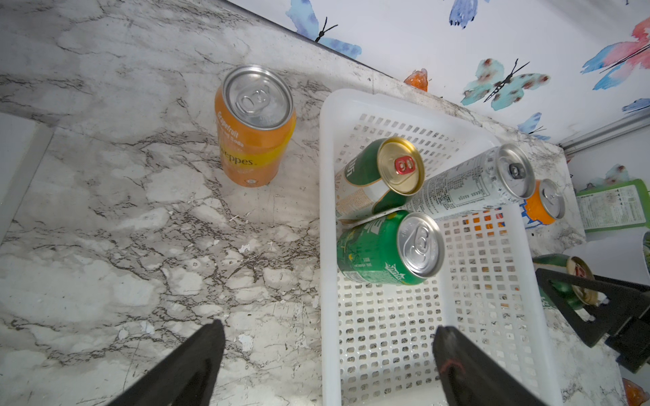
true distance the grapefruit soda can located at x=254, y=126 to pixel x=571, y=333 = 66.0cm
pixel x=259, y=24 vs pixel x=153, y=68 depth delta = 7.2cm
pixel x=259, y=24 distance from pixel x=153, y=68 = 16.0cm
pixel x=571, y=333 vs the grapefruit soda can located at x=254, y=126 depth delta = 27.0cm
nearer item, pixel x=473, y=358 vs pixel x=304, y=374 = pixel x=473, y=358
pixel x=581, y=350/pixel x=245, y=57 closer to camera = pixel x=245, y=57
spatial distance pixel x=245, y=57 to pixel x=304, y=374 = 37.8cm
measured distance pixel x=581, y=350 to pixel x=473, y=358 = 61.4cm
